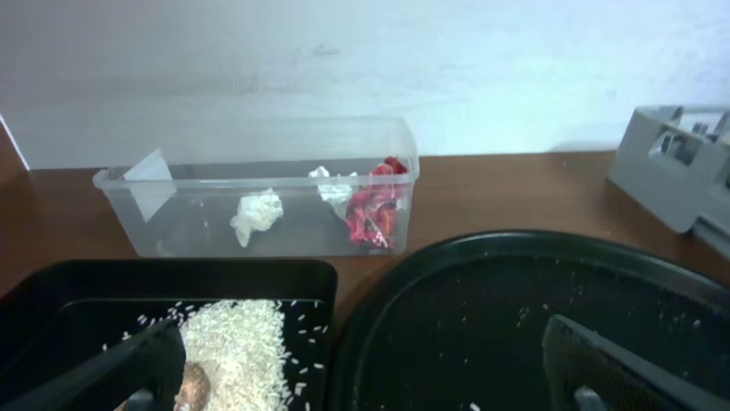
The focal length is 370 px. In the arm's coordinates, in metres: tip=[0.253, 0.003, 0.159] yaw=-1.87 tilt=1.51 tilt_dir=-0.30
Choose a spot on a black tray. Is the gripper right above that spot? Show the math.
Black tray: pixel (439, 352)
Spot straight below the gripper: below the picture
Gap right in the picture ≈ 0.054 m
Gap up in the picture ≈ 0.129 m
Picture right, in the arm's axes = (cos(yaw), sin(yaw)) = (cos(-1.87), sin(-1.87)) = (-0.295, -0.956)
Picture up, in the arm's axes = (-sin(yaw), cos(yaw)) = (0.956, -0.295)
Move = gap right * picture right + gap up * picture up = 0.054 * (-0.295, -0.956) + 0.129 * (0.956, -0.295) = (0.107, -0.090) m
Goal = tip + move = (0.253, 0.003) + (0.107, -0.090) = (0.360, -0.087) m
Length of the move = sqrt(0.107^2 + (-0.090)^2) = 0.140 m
Lined up (within 0.02 m)? 0.140 >= 0.02, so no
